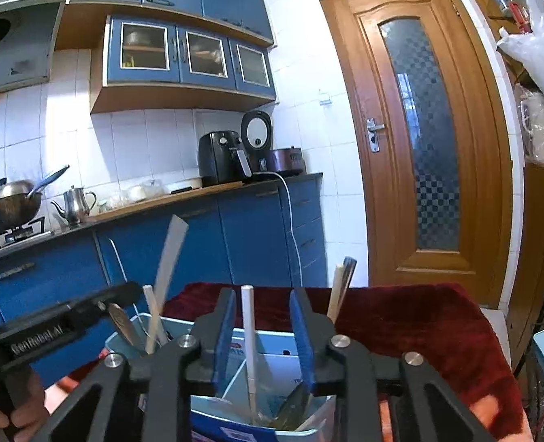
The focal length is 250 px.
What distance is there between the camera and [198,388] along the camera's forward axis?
6.0 cm

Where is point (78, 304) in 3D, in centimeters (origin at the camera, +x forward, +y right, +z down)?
(10.8, -11.4, 4.8)

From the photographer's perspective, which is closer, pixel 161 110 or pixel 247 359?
pixel 247 359

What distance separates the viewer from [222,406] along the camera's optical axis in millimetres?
127

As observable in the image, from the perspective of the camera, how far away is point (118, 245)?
62.7 cm

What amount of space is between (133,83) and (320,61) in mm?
1062

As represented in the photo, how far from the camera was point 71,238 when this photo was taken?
0.52m

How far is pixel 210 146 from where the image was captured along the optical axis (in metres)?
1.16

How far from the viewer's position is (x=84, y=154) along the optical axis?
35.56 inches

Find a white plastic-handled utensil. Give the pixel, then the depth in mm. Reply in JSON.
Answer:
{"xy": [249, 335], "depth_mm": 163}

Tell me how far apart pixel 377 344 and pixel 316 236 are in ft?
4.04

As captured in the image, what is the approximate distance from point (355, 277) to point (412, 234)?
475mm

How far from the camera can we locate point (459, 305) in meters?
0.28

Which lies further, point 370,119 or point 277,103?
point 277,103

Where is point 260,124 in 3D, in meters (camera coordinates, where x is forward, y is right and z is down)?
(1.514, -0.069, -0.625)

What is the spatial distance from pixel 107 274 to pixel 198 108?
116.5 cm

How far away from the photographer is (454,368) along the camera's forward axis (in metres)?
0.18

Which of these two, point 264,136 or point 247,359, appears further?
point 264,136
